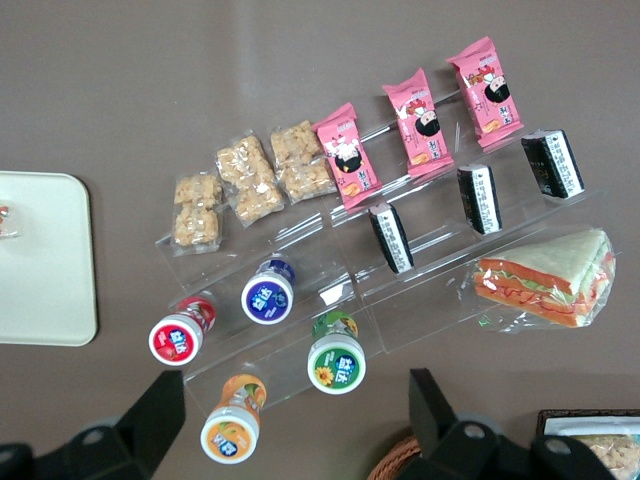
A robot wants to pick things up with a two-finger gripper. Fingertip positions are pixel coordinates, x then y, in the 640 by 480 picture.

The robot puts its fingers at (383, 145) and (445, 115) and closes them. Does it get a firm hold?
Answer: Yes

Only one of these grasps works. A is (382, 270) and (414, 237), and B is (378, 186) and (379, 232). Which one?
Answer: A

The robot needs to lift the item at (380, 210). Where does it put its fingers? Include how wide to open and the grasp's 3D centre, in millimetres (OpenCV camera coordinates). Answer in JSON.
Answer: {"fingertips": [[369, 245], [410, 232]], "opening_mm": 51, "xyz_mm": [78, -2, 457]}

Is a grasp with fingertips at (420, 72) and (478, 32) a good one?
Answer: No

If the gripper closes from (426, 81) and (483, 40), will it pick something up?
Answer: No

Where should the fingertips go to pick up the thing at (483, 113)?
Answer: [[451, 116], [507, 74]]

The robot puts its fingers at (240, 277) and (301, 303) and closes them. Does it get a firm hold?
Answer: Yes

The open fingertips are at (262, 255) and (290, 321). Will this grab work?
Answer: Yes

